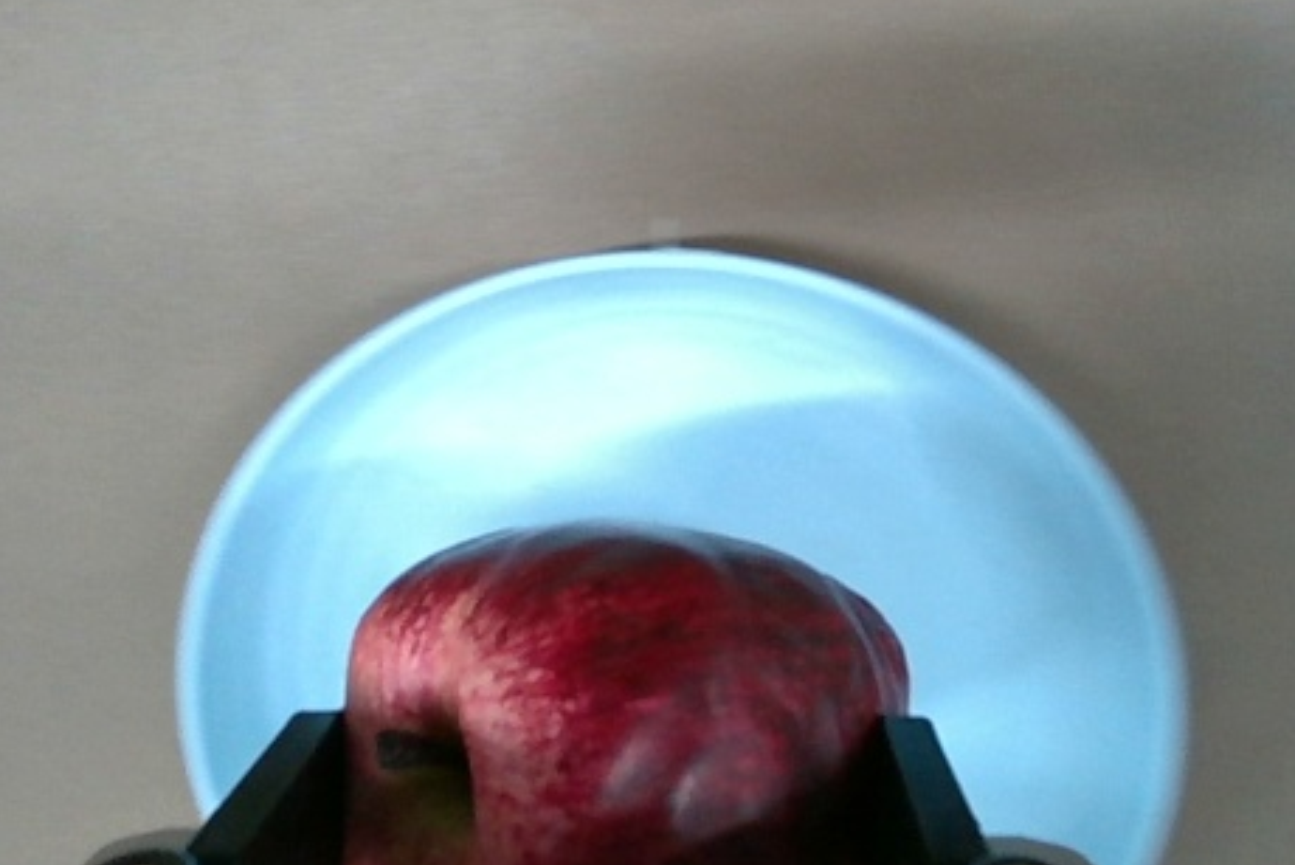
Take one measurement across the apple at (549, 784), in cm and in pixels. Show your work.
Real size: about 6.6 cm
Edge pixels: (350, 784), (857, 784)
Size in pixels = 857 - 350 = 507 px
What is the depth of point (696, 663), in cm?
12.8
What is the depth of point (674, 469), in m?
0.217
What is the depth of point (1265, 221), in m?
0.209
